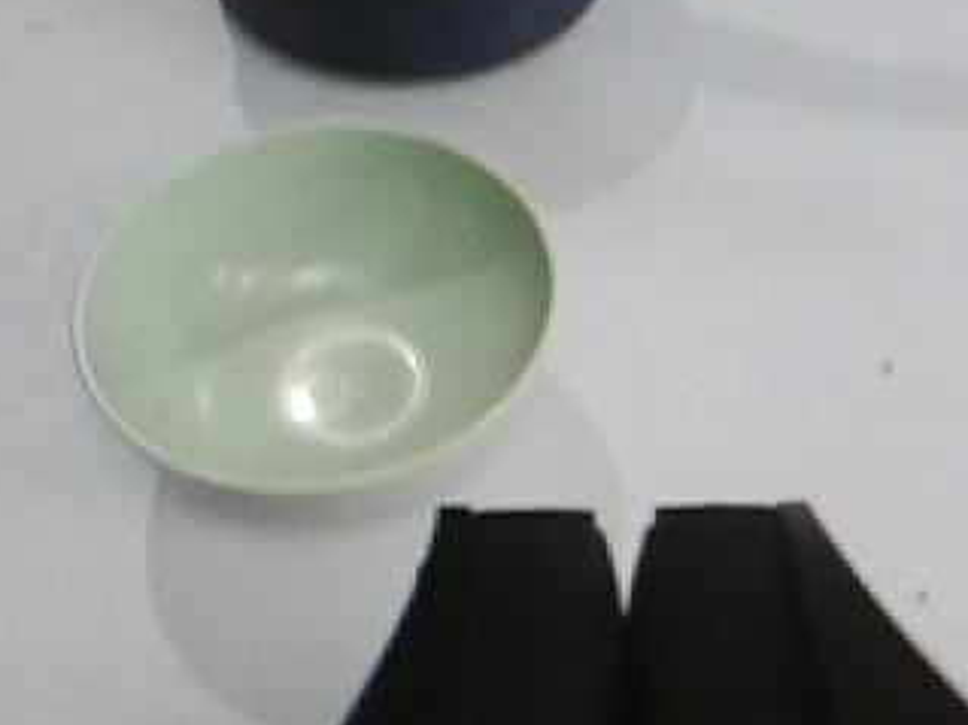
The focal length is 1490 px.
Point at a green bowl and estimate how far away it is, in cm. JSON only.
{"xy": [320, 304], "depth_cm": 50.1}
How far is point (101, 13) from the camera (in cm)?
58.9
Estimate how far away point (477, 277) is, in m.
0.49
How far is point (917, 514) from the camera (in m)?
0.46
